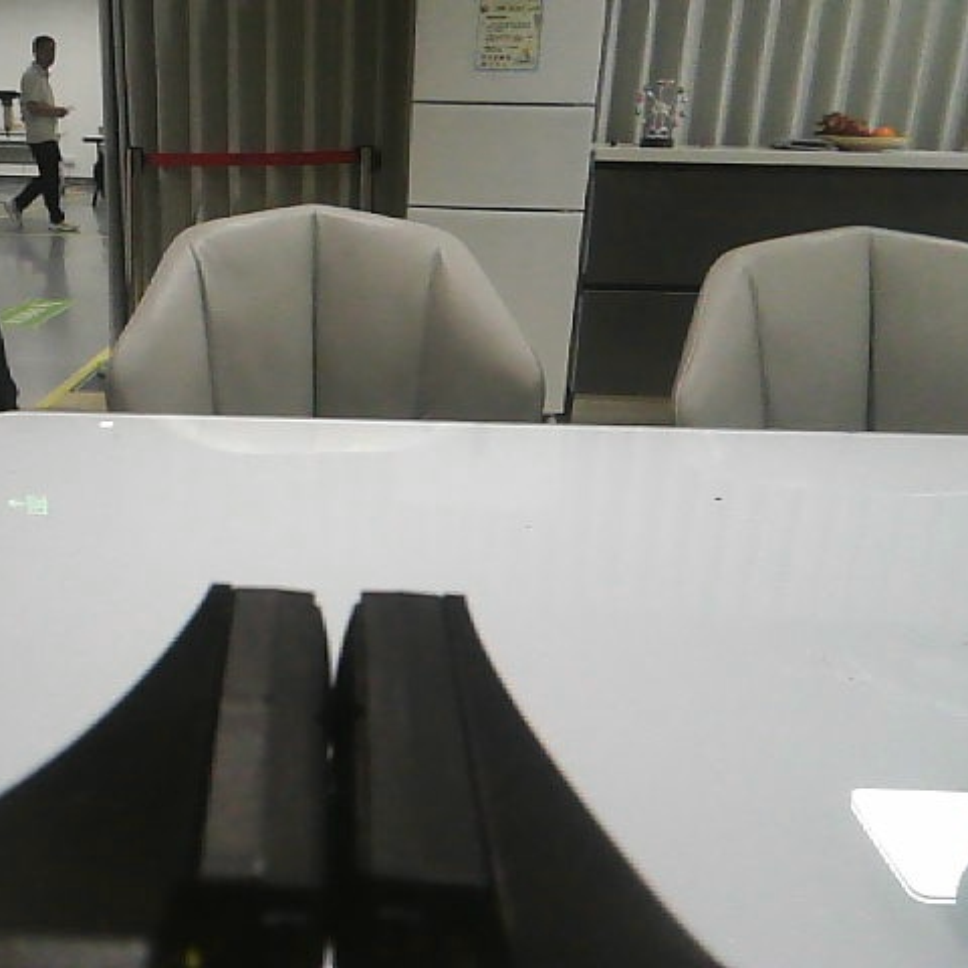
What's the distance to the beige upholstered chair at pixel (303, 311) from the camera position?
1176 millimeters.
